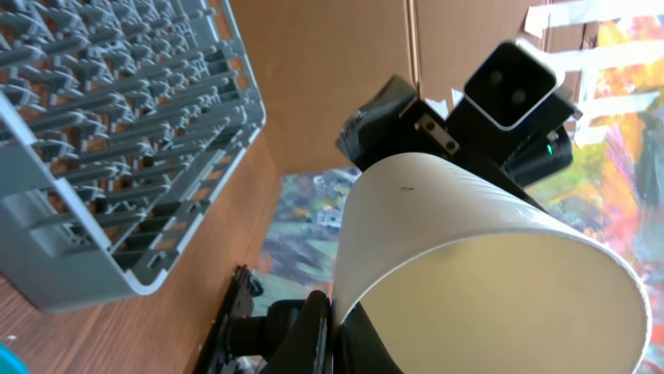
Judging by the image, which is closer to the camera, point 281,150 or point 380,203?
point 380,203

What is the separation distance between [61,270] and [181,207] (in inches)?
6.45

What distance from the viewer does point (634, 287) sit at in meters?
0.09

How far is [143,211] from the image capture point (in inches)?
13.04

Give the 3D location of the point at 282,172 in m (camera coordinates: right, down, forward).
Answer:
(-0.154, -0.047, 1.038)

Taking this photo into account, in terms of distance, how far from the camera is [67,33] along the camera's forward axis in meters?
0.37

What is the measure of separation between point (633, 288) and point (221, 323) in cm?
59.4

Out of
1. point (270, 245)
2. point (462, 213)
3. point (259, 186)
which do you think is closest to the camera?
point (462, 213)

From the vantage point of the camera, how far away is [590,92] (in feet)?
2.95

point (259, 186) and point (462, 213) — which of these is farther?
point (259, 186)

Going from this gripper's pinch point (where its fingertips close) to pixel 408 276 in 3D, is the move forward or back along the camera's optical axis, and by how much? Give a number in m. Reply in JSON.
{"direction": "forward", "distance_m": 0.044}

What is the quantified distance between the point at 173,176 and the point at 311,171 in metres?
0.55

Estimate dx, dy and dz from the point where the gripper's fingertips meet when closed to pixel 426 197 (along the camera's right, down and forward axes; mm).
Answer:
(28, -31, 1)

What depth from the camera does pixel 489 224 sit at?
0.07 meters

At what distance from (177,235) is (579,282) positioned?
15.10 inches

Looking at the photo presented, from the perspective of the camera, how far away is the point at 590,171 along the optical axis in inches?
39.75

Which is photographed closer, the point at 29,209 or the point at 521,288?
the point at 521,288

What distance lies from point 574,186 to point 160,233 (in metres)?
1.15

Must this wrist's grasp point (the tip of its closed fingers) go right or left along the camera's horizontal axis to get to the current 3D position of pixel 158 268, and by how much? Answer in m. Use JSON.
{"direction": "left", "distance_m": 0.176}

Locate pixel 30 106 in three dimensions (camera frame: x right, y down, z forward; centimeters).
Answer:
(-28.4, -7.7, 31.3)

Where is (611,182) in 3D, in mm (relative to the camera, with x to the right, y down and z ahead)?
(856, -18, 1023)

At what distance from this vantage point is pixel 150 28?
0.49m

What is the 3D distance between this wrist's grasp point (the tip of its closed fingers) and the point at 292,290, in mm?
1239

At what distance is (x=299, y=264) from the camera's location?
4.004 ft

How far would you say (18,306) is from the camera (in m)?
0.30

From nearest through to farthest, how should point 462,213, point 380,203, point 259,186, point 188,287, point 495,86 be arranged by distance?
point 462,213, point 380,203, point 495,86, point 188,287, point 259,186

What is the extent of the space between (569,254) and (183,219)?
15.89 inches
